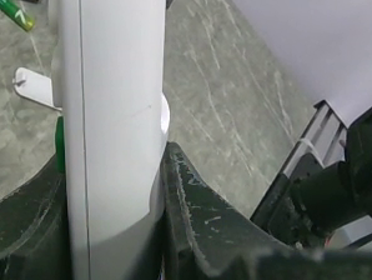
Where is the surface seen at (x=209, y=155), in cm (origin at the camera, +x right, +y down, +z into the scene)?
(2.2, 1.5, 49.5)

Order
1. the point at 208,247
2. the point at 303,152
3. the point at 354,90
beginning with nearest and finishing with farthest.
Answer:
the point at 208,247
the point at 303,152
the point at 354,90

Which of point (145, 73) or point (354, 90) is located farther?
point (354, 90)

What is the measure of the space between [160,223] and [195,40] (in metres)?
0.519

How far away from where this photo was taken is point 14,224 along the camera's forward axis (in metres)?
0.083

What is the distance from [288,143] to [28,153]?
15.44 inches

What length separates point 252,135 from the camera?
0.582 meters

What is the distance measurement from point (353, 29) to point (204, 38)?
270mm

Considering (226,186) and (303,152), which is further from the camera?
(303,152)

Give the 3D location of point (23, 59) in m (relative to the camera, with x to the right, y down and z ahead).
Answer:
(-0.128, -0.063, 0.372)

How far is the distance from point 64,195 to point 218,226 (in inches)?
1.29

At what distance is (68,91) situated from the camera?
8.0cm

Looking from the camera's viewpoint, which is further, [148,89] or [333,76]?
[333,76]

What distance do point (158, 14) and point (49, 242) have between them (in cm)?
4.0

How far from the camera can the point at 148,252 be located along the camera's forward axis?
100 mm

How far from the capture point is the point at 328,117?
0.792 meters

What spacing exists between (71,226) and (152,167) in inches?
0.74

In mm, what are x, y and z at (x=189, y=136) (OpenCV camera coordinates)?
(2, -4, 484)

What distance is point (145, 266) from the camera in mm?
101

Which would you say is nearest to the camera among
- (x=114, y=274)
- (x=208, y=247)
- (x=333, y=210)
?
(x=208, y=247)

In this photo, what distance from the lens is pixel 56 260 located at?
0.082 metres

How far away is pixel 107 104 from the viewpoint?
0.080 metres

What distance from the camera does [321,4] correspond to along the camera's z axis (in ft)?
2.474
